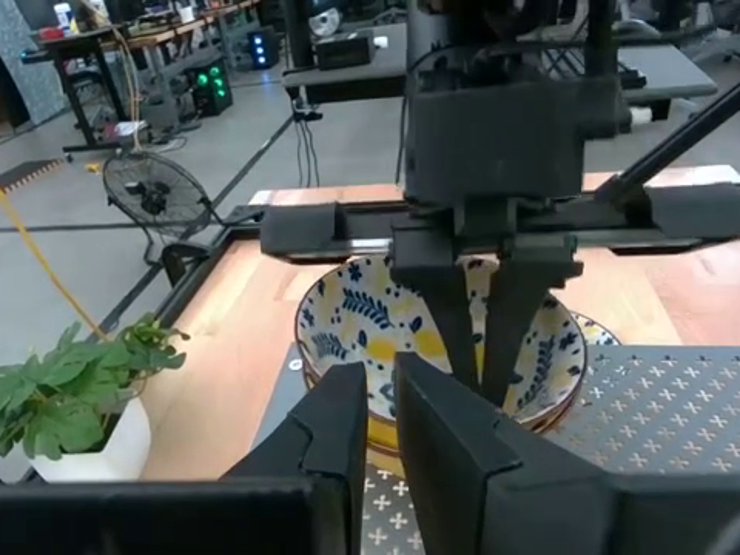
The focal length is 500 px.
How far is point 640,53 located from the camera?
1.093 metres

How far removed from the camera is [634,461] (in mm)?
240

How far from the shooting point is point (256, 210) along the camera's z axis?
0.795m

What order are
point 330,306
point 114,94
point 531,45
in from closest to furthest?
point 531,45 → point 330,306 → point 114,94

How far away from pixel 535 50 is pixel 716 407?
19.8 centimetres

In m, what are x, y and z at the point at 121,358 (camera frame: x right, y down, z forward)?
(-0.187, 0.061, 0.357)

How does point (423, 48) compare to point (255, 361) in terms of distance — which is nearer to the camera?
point (423, 48)

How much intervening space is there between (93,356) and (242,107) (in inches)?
190.04

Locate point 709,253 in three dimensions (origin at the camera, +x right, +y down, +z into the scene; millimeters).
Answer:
(383, -27, 597)

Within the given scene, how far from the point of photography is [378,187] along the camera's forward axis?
2.754ft

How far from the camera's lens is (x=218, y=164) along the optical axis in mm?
3496

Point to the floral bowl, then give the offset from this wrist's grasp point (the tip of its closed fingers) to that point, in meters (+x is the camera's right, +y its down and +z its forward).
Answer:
(359, 315), offset (-0.006, -0.001, 0.143)

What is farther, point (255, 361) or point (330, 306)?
point (255, 361)

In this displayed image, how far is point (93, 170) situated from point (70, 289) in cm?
186.4

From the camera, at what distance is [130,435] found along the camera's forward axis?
38.3 centimetres

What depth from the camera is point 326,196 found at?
83.6cm

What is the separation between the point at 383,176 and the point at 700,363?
2.589 meters

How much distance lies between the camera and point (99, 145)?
13.456 ft
